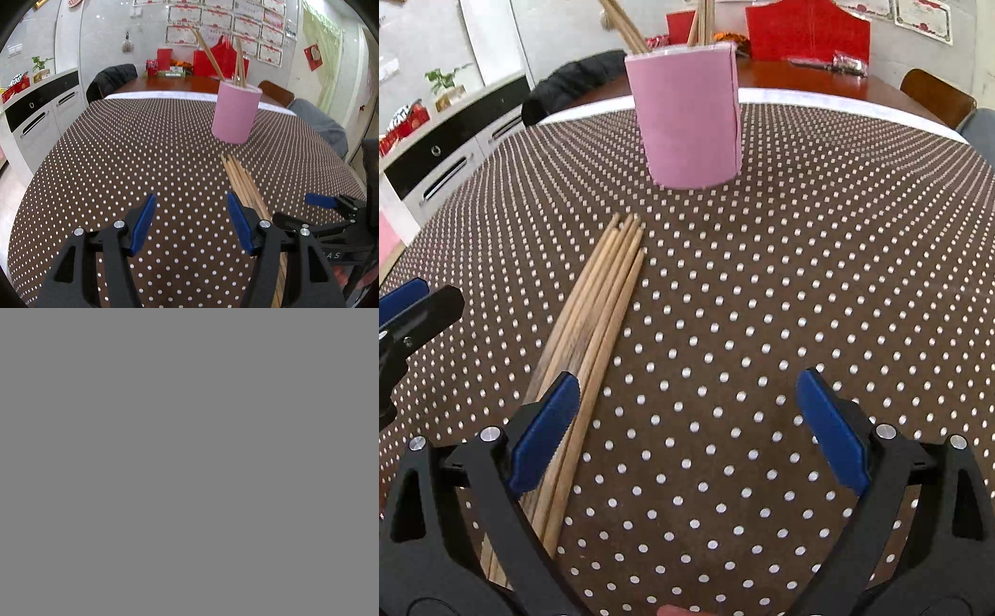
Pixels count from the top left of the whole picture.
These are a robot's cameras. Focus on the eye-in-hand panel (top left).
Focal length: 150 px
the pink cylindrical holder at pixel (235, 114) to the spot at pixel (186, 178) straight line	140 mm.
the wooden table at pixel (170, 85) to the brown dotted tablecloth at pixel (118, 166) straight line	521 mm.
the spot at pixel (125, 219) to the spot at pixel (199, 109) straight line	357 mm.
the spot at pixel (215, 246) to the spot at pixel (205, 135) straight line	207 mm.
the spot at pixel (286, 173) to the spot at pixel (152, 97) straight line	427 mm.
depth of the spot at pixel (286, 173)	221 mm.
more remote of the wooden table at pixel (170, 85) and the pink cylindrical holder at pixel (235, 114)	The wooden table.
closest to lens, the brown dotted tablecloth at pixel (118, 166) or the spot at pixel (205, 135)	The brown dotted tablecloth at pixel (118, 166).
